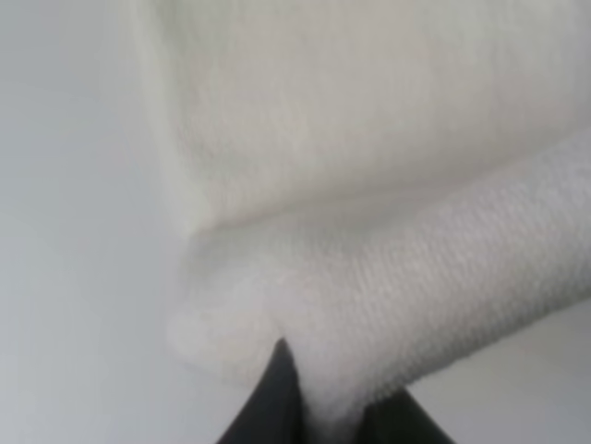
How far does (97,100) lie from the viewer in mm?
269

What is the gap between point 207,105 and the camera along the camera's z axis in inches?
9.75

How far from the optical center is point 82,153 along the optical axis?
0.268 metres

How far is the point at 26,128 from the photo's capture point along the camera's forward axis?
0.885 ft

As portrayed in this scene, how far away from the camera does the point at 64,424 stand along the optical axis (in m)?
0.263

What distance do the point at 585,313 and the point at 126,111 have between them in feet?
0.754

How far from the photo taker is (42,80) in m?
0.270

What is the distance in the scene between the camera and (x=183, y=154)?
250 millimetres

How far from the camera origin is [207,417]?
0.261 meters

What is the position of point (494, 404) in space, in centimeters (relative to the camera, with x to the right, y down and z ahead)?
(9.0, 8.4, 25.7)

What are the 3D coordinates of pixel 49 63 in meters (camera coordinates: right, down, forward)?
(-0.117, -0.074, 0.270)

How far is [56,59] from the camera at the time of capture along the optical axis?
270mm

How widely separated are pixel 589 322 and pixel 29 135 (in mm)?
272

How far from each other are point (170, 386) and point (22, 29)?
0.183 metres

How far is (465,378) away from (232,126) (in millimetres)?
155

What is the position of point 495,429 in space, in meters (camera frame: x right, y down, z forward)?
(0.091, 0.095, 0.257)

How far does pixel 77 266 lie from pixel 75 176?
4.3cm

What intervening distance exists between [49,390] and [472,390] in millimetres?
195
